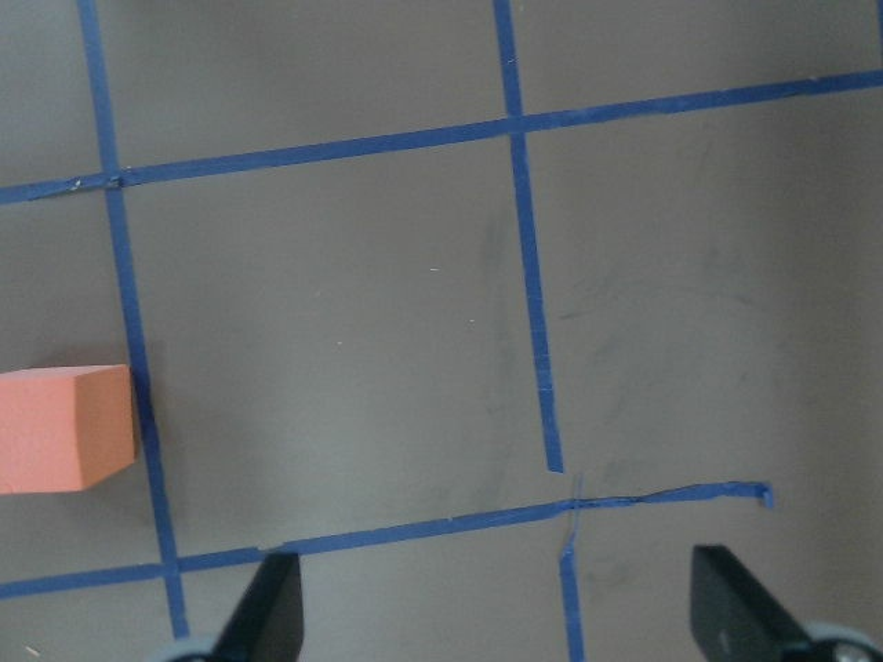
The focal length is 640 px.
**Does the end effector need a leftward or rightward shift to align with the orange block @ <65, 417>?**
Left

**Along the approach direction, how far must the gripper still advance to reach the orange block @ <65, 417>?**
Roughly 16.6 cm

